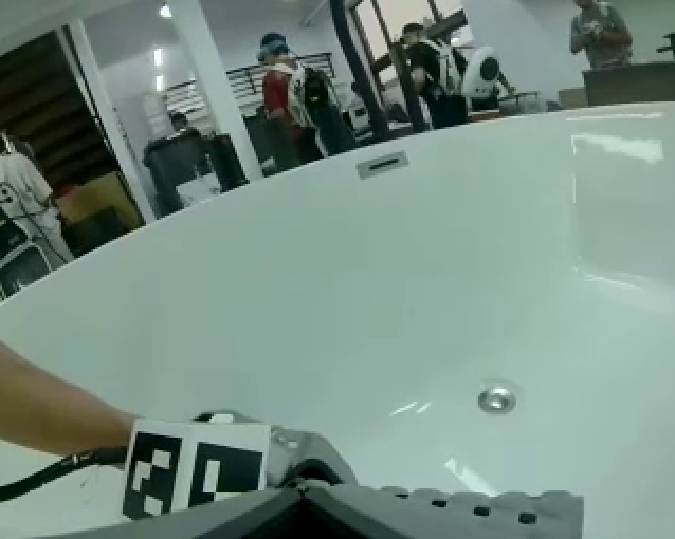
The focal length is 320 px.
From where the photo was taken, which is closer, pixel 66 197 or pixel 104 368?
pixel 104 368

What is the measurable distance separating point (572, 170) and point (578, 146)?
0.068m

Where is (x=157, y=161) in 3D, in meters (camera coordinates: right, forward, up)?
(-1.507, 2.504, 0.977)

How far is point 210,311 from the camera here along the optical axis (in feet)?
1.424

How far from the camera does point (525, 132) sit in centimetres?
75.1

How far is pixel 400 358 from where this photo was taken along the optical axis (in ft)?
1.895

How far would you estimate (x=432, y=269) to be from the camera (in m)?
0.607

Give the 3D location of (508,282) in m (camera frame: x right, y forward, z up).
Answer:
(0.395, 0.706, -0.019)

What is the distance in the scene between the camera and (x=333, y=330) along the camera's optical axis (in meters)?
0.520

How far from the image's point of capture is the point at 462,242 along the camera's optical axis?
640mm

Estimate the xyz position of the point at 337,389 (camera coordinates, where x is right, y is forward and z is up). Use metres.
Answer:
(0.002, 0.523, -0.206)

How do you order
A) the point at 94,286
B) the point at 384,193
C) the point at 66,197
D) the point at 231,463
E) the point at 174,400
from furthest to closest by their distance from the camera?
1. the point at 66,197
2. the point at 384,193
3. the point at 174,400
4. the point at 94,286
5. the point at 231,463

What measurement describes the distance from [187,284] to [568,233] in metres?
0.935

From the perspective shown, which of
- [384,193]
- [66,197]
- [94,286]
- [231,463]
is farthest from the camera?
[66,197]

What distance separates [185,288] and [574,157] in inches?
39.58

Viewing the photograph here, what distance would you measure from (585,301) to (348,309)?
24.37 inches

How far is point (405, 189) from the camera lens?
580 millimetres

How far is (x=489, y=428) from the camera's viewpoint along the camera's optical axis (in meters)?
0.476

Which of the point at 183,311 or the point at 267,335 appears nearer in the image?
the point at 183,311

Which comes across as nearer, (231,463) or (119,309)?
(231,463)

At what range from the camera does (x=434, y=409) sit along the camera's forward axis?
21.58 inches

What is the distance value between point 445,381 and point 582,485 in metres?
0.311

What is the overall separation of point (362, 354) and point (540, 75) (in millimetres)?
6034
